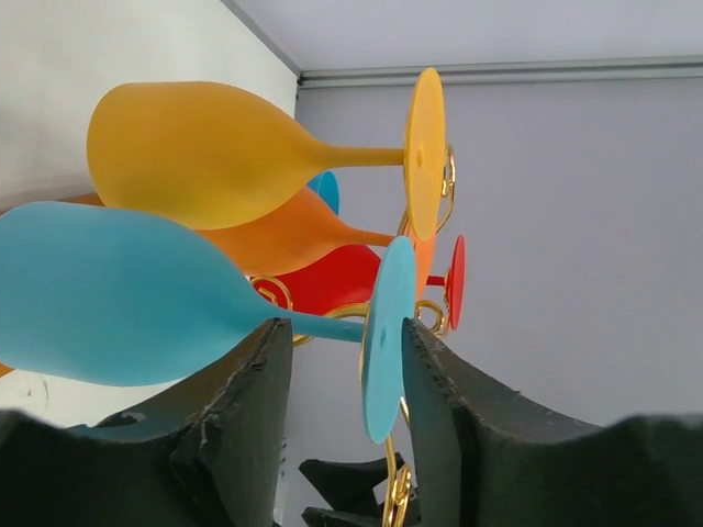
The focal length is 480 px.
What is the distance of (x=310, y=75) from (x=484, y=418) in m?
0.934

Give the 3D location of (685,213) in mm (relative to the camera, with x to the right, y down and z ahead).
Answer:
(538, -80, 760)

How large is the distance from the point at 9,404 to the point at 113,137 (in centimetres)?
29.2

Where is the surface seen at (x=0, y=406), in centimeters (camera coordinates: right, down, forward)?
(-29.0, 11.8, 38.6)

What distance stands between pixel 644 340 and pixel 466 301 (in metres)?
0.292

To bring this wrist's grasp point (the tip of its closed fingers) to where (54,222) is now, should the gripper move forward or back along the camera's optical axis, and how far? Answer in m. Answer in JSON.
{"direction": "forward", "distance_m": 0.041}

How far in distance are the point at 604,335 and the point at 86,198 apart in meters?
0.778

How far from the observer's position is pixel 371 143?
0.900m

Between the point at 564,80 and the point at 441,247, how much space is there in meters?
0.349

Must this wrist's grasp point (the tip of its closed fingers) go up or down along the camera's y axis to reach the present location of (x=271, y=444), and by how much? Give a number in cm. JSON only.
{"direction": "down", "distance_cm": 2.1}

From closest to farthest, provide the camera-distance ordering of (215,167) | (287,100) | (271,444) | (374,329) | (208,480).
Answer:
(208,480), (271,444), (374,329), (215,167), (287,100)

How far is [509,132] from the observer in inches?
32.98

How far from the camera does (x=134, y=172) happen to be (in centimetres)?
23.8

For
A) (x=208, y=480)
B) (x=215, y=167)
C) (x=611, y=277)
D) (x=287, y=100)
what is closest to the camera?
(x=208, y=480)

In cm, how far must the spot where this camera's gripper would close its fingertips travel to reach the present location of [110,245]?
10.0

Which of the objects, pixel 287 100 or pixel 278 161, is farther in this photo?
pixel 287 100

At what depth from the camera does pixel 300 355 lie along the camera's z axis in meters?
0.935

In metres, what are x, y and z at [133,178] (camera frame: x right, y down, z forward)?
(-0.110, -0.043, 0.239)

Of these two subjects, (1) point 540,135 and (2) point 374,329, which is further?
(1) point 540,135

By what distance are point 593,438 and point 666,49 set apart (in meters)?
0.896

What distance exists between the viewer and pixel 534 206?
2.705 ft

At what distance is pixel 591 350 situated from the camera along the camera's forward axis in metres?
0.796

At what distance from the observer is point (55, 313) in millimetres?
176

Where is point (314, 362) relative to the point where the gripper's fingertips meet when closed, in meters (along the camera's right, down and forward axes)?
(-0.070, 0.174, 0.782)

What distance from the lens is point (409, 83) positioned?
877mm

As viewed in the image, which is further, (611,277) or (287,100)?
(287,100)

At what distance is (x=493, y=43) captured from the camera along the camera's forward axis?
2.435ft
